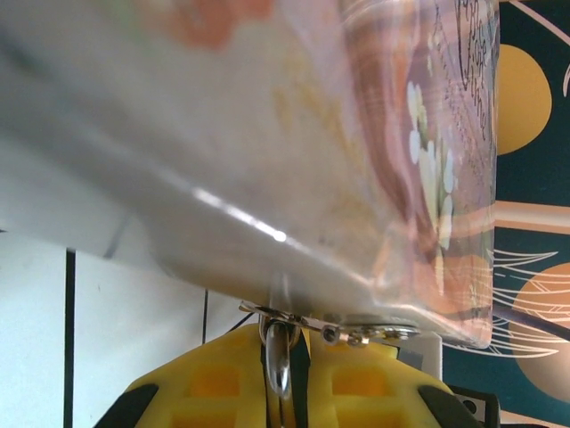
What's the straight distance from pixel (525, 161) over to the metal hasp @ (356, 334) (metres)? Reply in plain English. -> Estimated: 0.619 metres.
what depth is the metal hasp @ (356, 334) at
I need it in metres. Reply in plain English. -> 0.072 metres, roughly.
At what distance from the camera does pixel (525, 161) appear (metres)? Reply in plain English. -> 0.555 metres or so.
From where this photo was taken, how far away is pixel (557, 184) (metres)? Reply in plain English. -> 0.545 metres or so.
does the camera sit more than 0.3 metres from pixel (552, 94)
Reply YES or NO. -> YES
